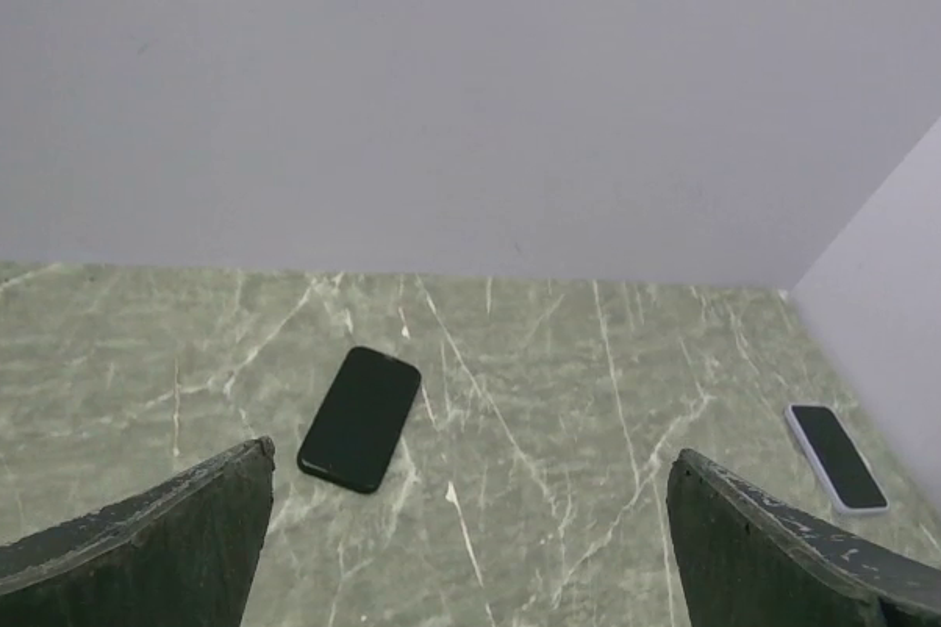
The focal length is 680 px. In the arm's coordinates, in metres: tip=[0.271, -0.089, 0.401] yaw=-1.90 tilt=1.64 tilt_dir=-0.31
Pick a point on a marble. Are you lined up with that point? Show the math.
Marble: at (468, 610)
Going straight down, the gripper lands: below the picture
Offset right in the picture ≈ 0.111 m
Offset up in the picture ≈ 0.148 m
Picture right, in the arm's axes = (cos(yaw), sin(yaw)) = (cos(-1.90), sin(-1.90)) = (-0.323, -0.946)
Picture up, in the arm's axes = (-sin(yaw), cos(yaw)) = (0.946, -0.323)
Move = offset right · picture right + offset up · picture up = 0.111 · (-0.323, -0.946) + 0.148 · (0.946, -0.323) = (0.104, -0.153) m
New position = tip + move = (0.271, -0.089) + (0.104, -0.153) = (0.375, -0.242) m
Distance to move = √(0.104² + (-0.153)²) = 0.185 m
Lined up (within 0.02 m)? 0.185 ≥ 0.02, so no
